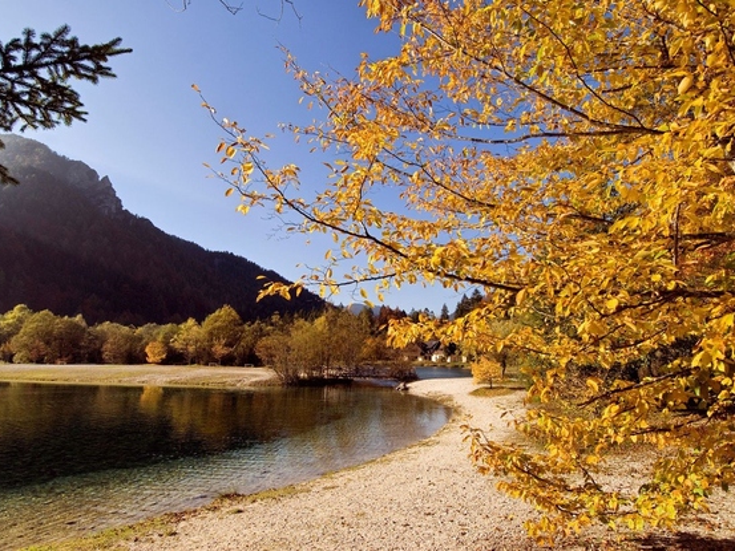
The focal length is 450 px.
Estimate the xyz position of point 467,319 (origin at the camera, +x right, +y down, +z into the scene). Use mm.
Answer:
(700, 310, 3188)

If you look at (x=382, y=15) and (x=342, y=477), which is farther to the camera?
(x=342, y=477)

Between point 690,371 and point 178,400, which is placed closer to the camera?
point 690,371

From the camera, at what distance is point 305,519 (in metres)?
10.4

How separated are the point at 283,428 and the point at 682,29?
26.9m

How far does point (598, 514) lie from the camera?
11.7ft

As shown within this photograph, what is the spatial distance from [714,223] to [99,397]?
4661 cm

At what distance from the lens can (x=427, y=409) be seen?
1421 inches

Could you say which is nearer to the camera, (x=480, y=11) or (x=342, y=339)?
(x=480, y=11)

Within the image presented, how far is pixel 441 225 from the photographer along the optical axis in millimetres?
3832

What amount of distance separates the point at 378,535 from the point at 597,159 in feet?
27.6

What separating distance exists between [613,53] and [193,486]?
1676 centimetres

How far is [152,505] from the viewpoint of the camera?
43.2ft

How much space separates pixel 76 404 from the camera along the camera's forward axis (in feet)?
114

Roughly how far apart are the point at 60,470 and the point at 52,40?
1756cm

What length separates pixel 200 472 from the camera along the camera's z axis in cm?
1704

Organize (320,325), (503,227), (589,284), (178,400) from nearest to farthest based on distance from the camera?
(589,284) → (503,227) → (178,400) → (320,325)

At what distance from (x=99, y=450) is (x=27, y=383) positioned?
1756 inches

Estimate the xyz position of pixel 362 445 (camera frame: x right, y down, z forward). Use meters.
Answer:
(-0.29, 8.42, 22.11)

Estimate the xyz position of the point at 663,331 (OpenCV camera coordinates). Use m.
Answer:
(2.07, 0.39, 3.22)

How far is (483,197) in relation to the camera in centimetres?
400

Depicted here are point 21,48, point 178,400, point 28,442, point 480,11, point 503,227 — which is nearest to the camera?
point 480,11

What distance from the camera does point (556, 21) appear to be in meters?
2.65
